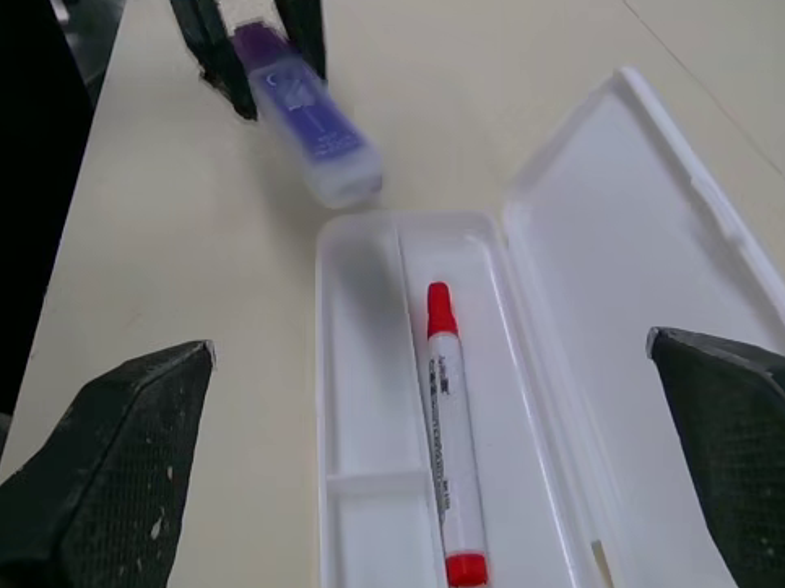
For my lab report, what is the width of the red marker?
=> 15 mm
